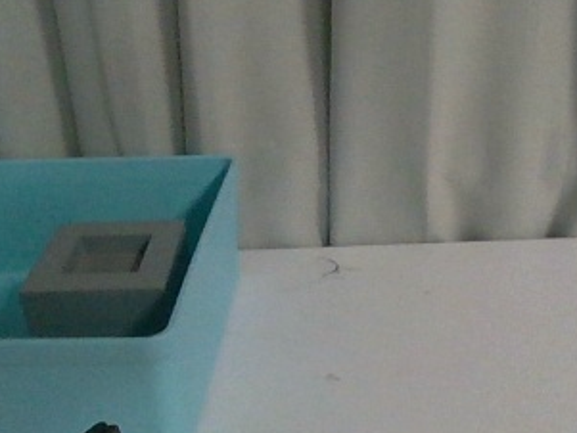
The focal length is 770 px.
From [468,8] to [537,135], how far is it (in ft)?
0.407

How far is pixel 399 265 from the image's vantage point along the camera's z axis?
0.639 metres

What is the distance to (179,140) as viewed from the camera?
0.620 metres

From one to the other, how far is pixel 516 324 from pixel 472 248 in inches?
4.53

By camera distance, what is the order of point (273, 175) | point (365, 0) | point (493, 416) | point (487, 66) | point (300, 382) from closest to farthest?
point (493, 416), point (300, 382), point (365, 0), point (487, 66), point (273, 175)

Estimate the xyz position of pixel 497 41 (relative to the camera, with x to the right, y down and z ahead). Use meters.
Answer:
(0.159, -0.133, 0.578)

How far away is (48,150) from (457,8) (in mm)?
337

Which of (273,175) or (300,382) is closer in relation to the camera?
(300,382)

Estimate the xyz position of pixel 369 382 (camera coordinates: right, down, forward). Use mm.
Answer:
(55, 113, 512)

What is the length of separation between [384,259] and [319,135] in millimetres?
120

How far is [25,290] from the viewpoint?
1.569 feet

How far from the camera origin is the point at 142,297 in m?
0.476

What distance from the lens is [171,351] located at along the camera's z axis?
1.315 feet

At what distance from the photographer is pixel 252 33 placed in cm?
57.1

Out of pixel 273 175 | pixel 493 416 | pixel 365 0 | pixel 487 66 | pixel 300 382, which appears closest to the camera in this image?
pixel 493 416

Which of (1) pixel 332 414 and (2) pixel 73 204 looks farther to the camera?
(2) pixel 73 204

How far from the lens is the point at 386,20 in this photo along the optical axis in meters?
0.559

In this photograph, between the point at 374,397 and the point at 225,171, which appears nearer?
the point at 374,397

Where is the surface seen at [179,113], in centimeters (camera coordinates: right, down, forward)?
(-8.5, -8.0, 61.1)

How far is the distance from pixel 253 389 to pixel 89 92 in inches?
10.23

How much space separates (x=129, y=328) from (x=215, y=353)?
71mm

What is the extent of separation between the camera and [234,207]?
0.606 metres

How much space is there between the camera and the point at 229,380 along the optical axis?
0.521 metres
